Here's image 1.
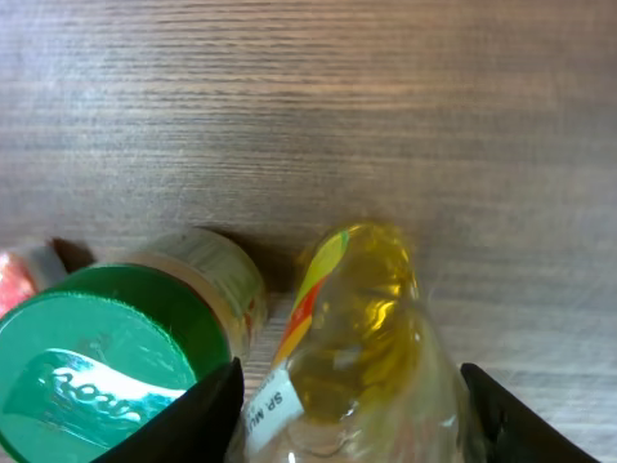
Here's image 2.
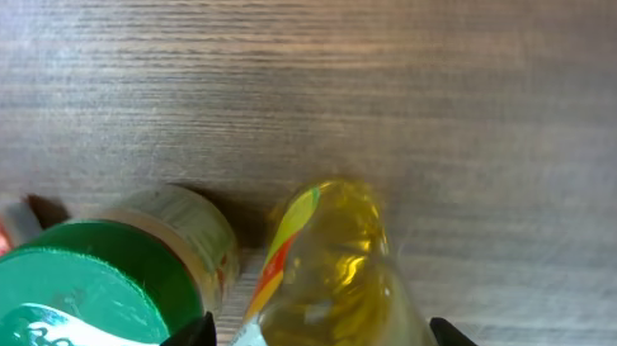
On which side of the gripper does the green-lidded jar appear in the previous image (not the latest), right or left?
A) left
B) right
A
